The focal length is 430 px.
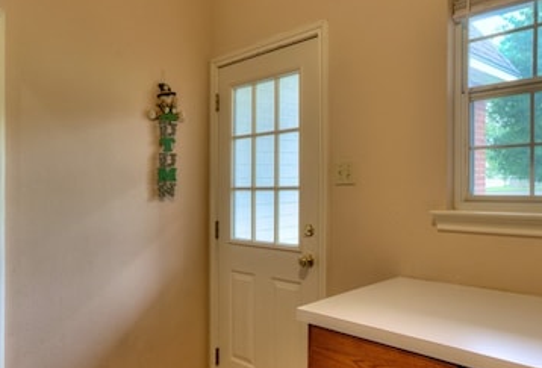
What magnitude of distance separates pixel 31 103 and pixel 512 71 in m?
1.98

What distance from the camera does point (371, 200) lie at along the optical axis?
1855 millimetres

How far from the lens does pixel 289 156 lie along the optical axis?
2.19 metres

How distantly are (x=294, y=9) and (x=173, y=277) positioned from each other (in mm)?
1580

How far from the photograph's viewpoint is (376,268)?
1.83 m

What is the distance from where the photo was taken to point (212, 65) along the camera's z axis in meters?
2.58

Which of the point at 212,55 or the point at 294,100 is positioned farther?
the point at 212,55

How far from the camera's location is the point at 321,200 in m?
2.02

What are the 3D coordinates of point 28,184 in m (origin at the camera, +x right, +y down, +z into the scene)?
(-1.07, 0.00, 1.94)

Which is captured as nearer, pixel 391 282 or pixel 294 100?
pixel 391 282

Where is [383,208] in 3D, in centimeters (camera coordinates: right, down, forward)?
(48, 10, 182)

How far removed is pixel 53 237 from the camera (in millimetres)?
2013

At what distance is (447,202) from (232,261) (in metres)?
1.28

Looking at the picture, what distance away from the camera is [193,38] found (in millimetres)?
2566

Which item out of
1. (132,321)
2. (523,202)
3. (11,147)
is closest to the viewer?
(523,202)

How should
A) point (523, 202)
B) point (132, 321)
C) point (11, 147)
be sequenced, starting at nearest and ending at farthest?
point (523, 202) < point (11, 147) < point (132, 321)

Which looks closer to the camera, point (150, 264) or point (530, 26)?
point (530, 26)

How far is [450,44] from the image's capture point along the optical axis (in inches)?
64.9

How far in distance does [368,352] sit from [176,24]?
2.07 meters

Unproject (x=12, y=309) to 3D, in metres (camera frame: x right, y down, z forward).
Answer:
(-1.12, 0.55, 1.88)

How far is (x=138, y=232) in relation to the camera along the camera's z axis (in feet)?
7.57

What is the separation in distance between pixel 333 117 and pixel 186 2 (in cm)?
120

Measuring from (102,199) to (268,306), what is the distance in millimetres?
1013
